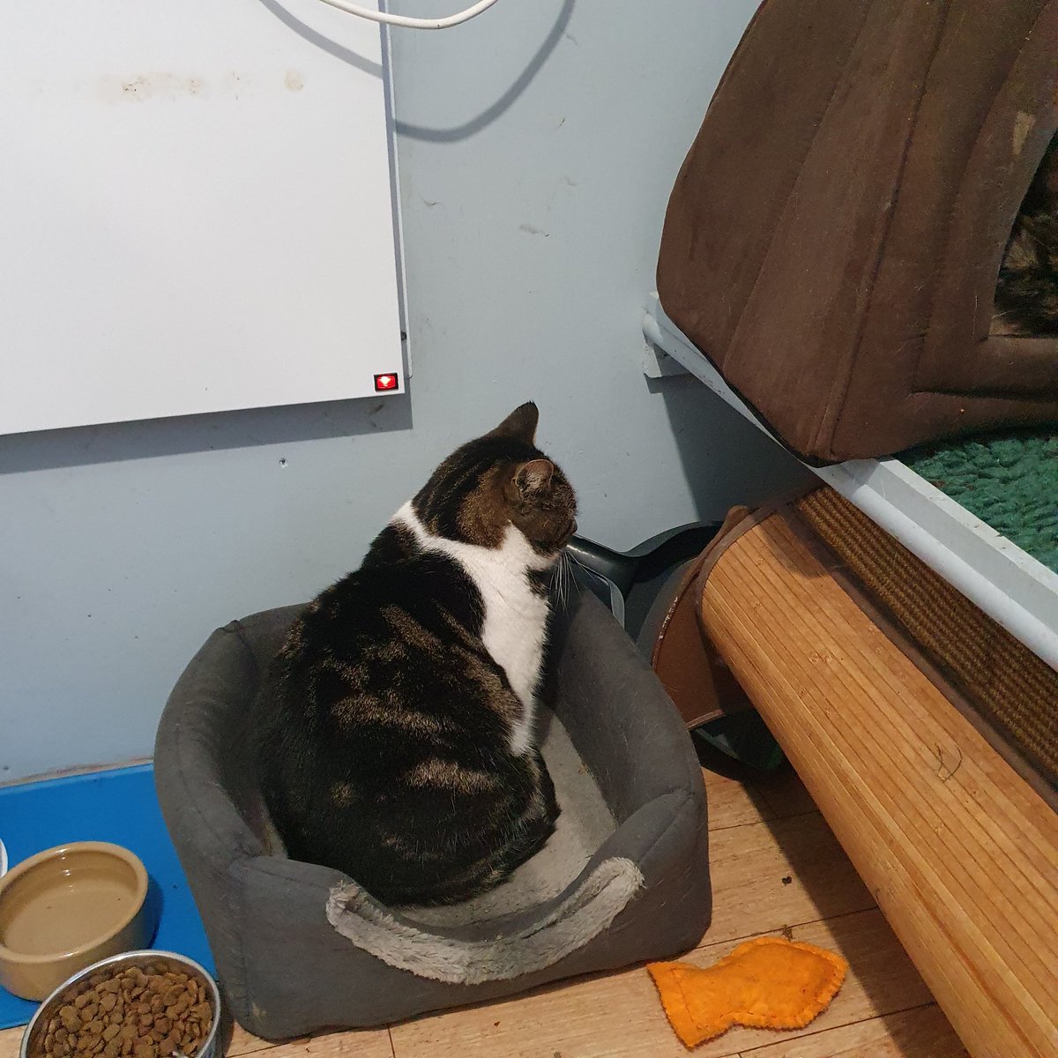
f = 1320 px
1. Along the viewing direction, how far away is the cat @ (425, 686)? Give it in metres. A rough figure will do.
About 0.96 metres from the camera.
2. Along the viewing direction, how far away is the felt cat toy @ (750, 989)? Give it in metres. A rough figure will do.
About 0.97 metres from the camera.
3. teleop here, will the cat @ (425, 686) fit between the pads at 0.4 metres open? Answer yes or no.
yes
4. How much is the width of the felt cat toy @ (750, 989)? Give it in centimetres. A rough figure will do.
That'd be about 6 centimetres.
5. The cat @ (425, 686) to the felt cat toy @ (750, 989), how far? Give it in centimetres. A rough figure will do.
Best guess: 33 centimetres.
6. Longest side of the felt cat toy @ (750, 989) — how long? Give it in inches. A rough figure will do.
It comes to about 6 inches.
